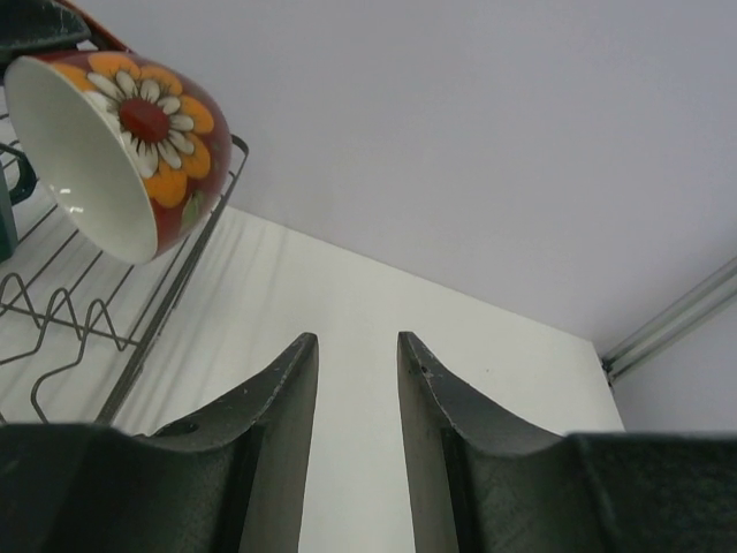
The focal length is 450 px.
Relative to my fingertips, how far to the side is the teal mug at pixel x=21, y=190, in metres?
left 0.315
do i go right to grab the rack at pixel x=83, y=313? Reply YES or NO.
NO.
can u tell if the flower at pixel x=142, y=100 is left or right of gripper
left
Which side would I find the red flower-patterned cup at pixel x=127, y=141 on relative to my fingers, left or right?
left
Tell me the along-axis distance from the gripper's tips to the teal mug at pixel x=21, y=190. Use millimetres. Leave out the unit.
247
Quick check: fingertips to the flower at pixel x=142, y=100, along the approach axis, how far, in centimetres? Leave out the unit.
11.9
